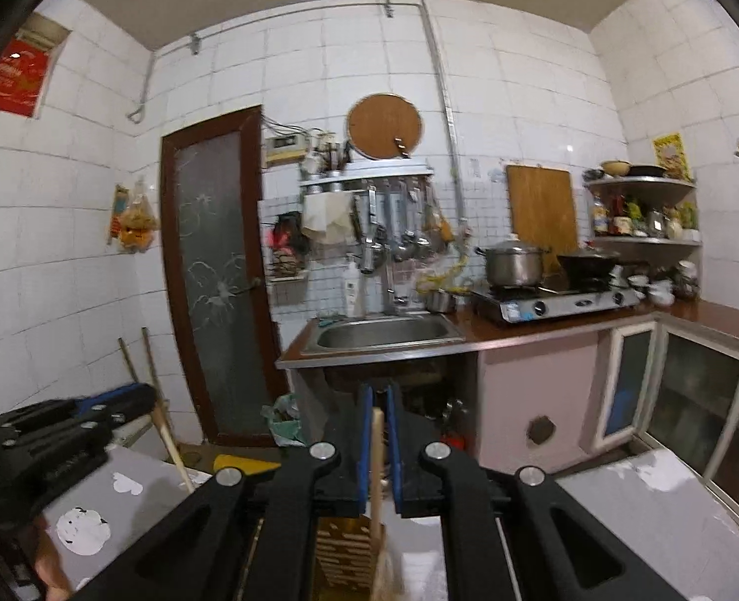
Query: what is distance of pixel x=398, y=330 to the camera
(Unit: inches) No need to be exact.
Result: About 43 in.
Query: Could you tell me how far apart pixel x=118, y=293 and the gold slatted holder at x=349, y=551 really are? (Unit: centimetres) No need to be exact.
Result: About 173 cm.
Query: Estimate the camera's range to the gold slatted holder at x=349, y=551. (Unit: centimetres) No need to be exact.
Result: 17 cm.
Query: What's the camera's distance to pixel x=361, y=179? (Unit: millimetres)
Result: Close to 1271 mm.
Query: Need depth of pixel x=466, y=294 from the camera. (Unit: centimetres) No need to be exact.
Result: I'd estimate 133 cm.
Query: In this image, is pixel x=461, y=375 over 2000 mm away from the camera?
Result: no
